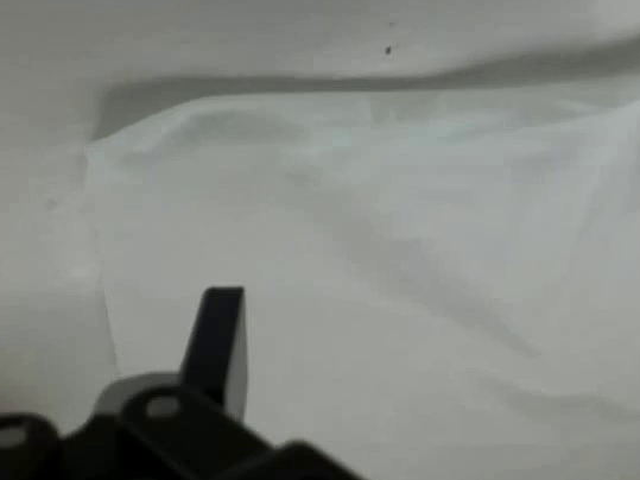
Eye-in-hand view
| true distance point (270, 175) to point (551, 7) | 79 mm |
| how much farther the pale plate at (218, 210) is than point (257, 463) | not in the image |
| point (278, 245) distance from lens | 230 mm |
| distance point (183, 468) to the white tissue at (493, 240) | 144 mm |
